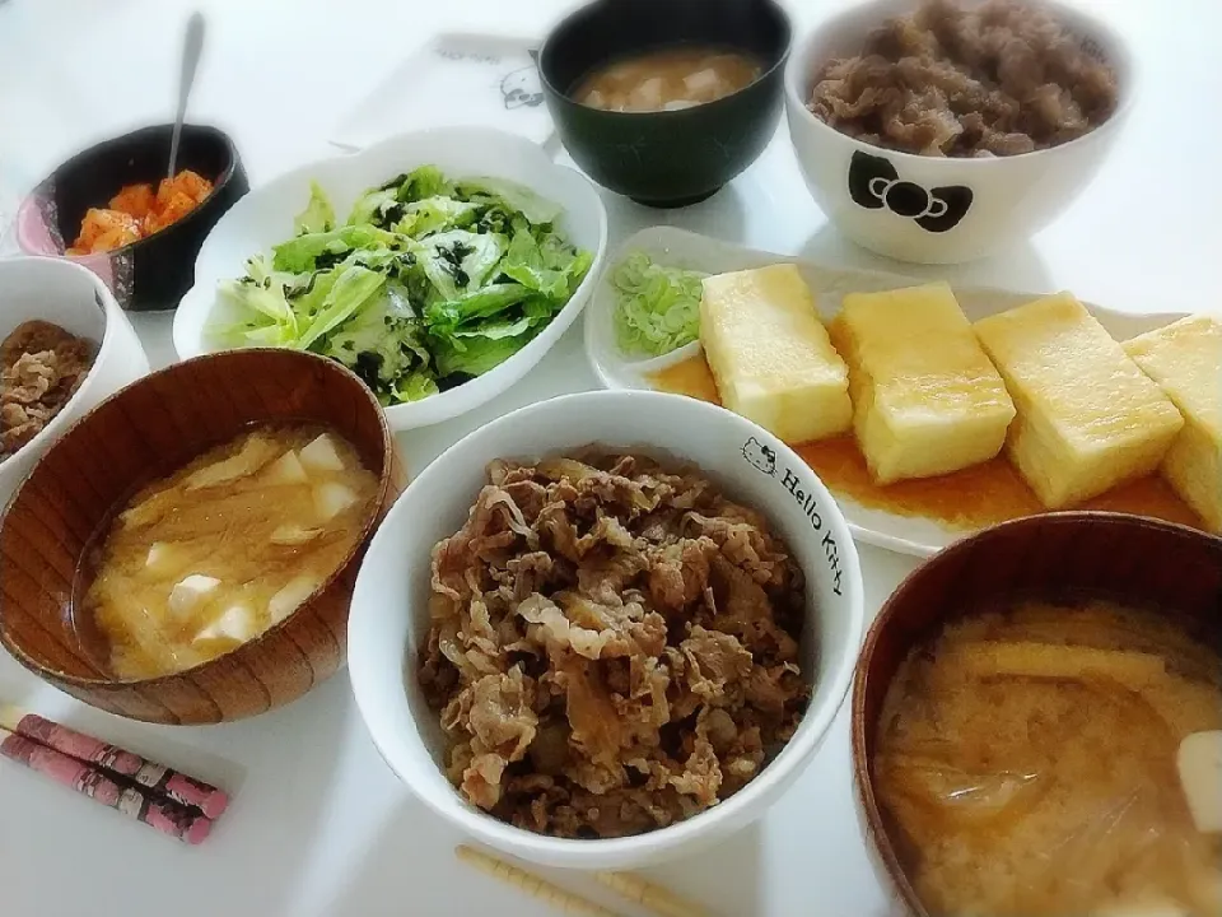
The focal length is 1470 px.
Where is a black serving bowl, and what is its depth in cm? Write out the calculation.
Position in the image: (105, 177)
Opposite edges: (21, 246), (245, 172)
Apparent size = √((245 - 21)² + (246 - 172)²) = 236 px
Actual size ≈ 9.2 cm
Distance from the camera = focal length × actual size / apparent size = 1470 × 9.2 / 236 = 57.3 cm
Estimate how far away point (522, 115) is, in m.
0.650
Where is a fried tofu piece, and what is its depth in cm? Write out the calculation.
Position in the image: (1076, 400)
Opposite edges: (1017, 308), (1124, 479)
Apparent size = √((1124 - 1017)² + (479 - 308)²) = 202 px
Actual size ≈ 6.2 cm
Distance from the camera = focal length × actual size / apparent size = 1470 × 6.2 / 202 = 45.1 cm
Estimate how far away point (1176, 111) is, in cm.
59.2
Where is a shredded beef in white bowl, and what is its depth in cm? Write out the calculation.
Position in the image: (605, 628)
Opposite edges: (364, 712), (849, 544)
Apparent size = √((849 - 364)² + (712 - 544)²) = 513 px
Actual size ≈ 13.8 cm
Distance from the camera = focal length × actual size / apparent size = 1470 × 13.8 / 513 = 39.5 cm
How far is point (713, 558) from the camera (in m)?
0.398
